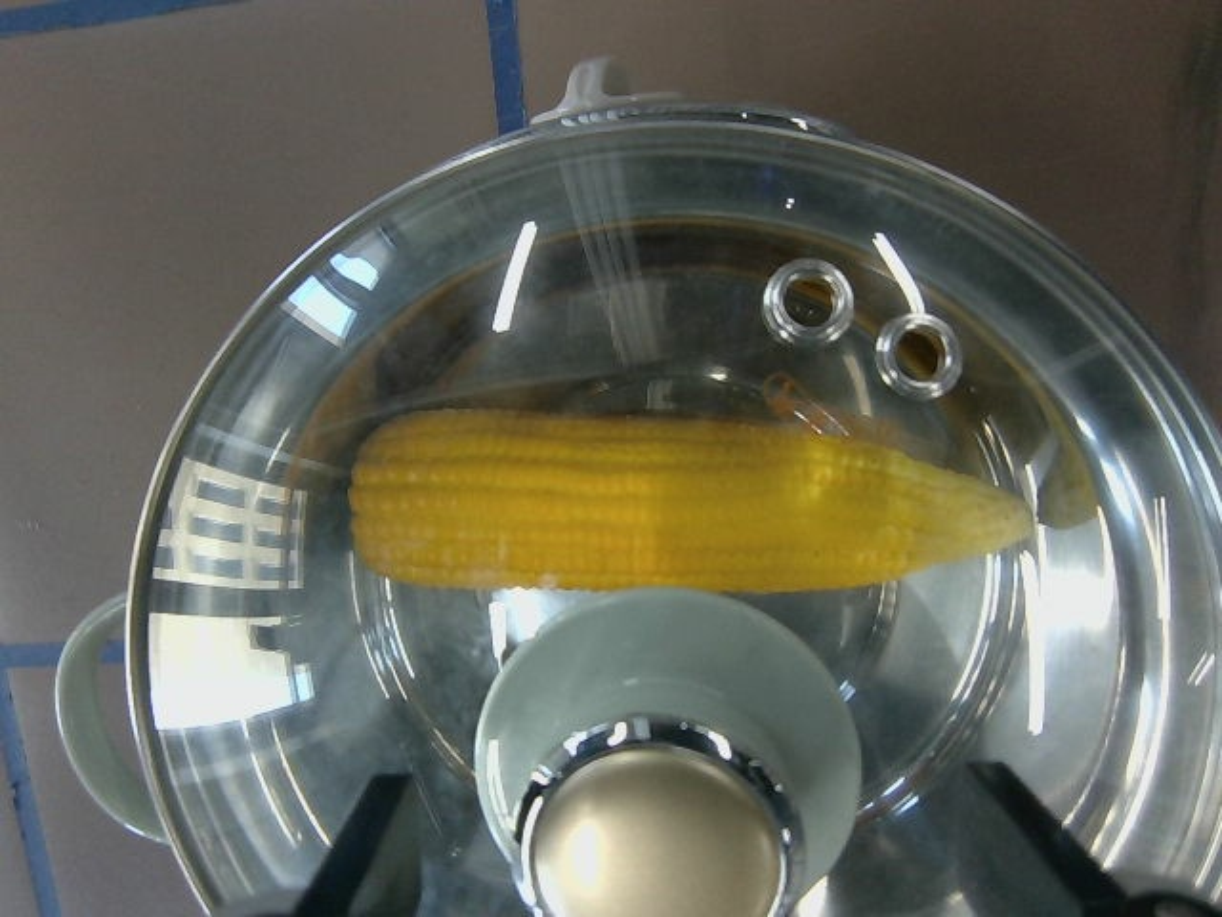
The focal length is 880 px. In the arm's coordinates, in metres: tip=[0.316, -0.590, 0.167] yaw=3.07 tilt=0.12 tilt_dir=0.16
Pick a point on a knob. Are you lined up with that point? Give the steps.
Knob: at (659, 841)
Going straight down, the gripper lands at: (682, 784)
Offset right in the picture ≈ -0.001 m
Offset up in the picture ≈ 0.007 m (measured parallel to the ground, though from here the point appears below the landing spot)
Picture right, in the arm's axes = (cos(yaw), sin(yaw)) = (cos(3.07), sin(3.07)) = (-0.997, 0.072)
Picture up, in the arm's axes = (-sin(yaw), cos(yaw)) = (-0.072, -0.997)
Move = offset right × picture right + offset up × picture up = -0.001 × (-0.997, 0.072) + 0.007 × (-0.072, -0.997) = (0.000, -0.007) m
Target = tip + move = (0.316, -0.590) + (0.000, -0.007) = (0.316, -0.597) m
Distance to move = √(0.000² + (-0.007)²) = 0.007 m
Lined up (within 0.02 m)? 0.007 < 0.02, so yes
